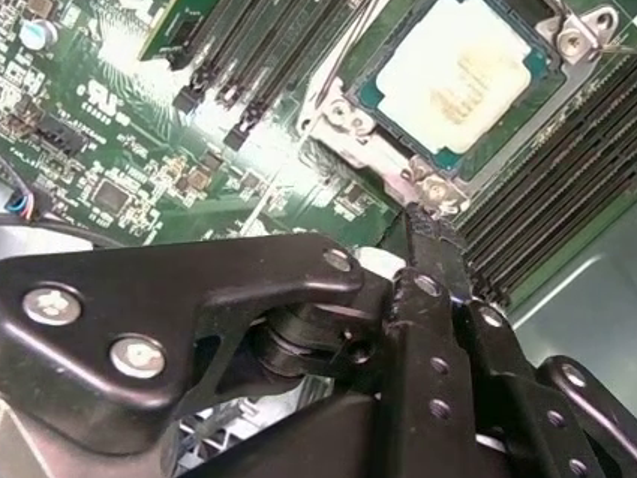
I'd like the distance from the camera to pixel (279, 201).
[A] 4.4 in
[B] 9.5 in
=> [B] 9.5 in
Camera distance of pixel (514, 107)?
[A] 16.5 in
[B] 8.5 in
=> [B] 8.5 in
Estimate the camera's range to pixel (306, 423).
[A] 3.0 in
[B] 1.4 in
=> [A] 3.0 in
